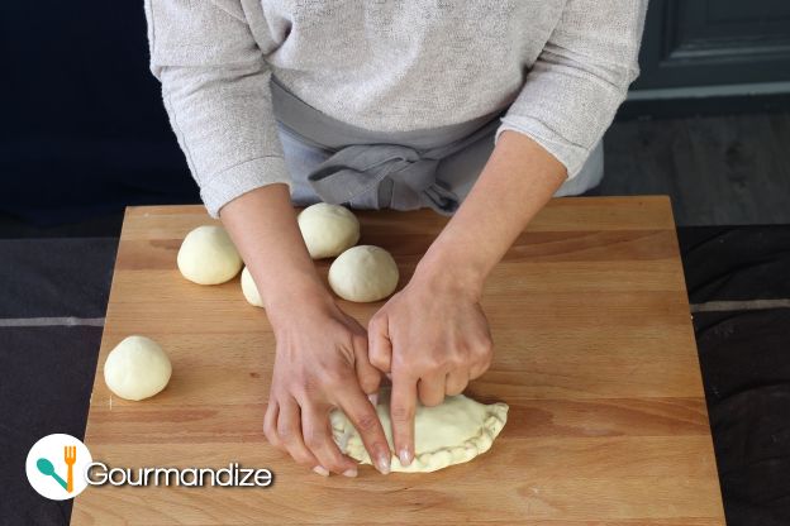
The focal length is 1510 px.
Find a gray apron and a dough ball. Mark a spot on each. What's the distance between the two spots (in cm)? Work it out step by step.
Gray apron: pixel (390, 159), depth ~ 137.4 cm
Dough ball: pixel (137, 368), depth ~ 125.2 cm
Gap in the image plane ~ 27.8 cm
Depth gap = 137.4 - 125.2 = 12.2 cm
Distance = sqrt(gap in the image plane**2 + depth gap**2) = sqrt(27.8**2 + 12.2**2) = 30.4 cm
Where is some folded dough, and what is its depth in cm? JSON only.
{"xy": [431, 433], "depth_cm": 126.2}
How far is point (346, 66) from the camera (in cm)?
126.0
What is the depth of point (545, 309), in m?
1.349
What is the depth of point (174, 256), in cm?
141.5
